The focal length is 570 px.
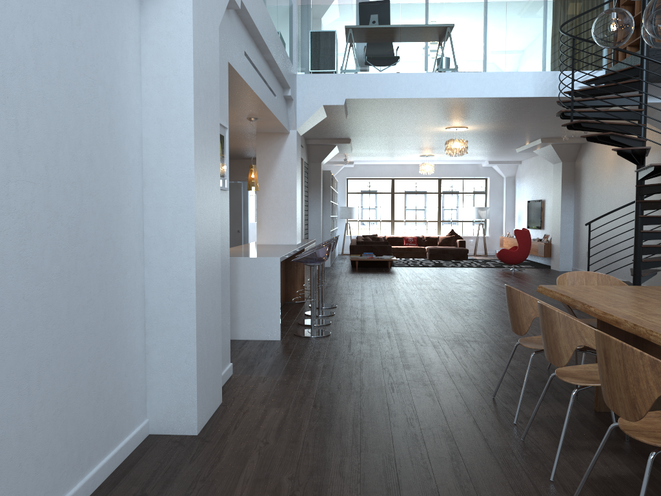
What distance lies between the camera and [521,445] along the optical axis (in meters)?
3.21

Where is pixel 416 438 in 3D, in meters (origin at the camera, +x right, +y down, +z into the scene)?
(0.50, 1.10, 3.31)

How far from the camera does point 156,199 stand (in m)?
3.29

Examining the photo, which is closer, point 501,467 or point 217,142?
point 501,467

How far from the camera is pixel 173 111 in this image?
3259 millimetres

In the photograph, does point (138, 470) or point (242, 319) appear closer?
point (138, 470)

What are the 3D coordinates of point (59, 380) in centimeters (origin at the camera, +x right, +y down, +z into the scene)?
(-113, 55, 239)

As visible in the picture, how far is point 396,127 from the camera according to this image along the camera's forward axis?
1106 centimetres

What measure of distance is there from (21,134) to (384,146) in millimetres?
12352

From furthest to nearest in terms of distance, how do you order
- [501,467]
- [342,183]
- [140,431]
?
1. [342,183]
2. [140,431]
3. [501,467]

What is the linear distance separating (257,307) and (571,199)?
391 inches

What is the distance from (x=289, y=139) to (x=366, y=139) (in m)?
4.74

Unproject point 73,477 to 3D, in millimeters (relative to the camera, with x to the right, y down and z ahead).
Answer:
(-1127, 1006, 2508)

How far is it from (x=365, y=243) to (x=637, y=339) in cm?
1087

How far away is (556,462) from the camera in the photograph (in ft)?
9.17

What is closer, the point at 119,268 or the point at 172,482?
the point at 172,482

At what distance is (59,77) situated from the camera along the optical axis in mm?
2379

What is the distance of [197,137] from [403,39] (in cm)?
581

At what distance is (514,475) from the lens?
2.85 meters

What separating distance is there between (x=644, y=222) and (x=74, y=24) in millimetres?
6840

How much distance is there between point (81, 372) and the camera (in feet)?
8.44

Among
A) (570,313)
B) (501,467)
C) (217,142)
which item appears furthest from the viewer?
(570,313)

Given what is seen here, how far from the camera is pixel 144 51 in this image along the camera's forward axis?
325 cm
